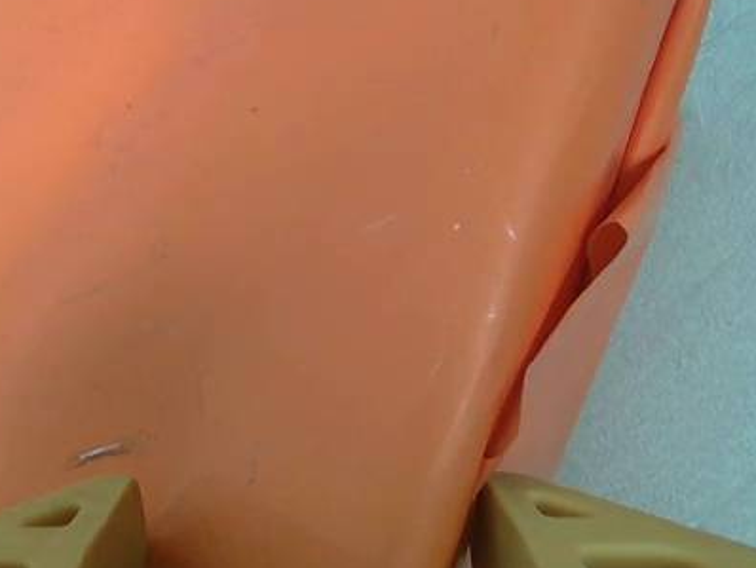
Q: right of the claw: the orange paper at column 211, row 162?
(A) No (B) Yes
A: (A)
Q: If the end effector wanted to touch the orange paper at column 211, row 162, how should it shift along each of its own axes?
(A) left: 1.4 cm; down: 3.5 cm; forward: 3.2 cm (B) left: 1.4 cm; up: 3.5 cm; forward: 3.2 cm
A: (B)
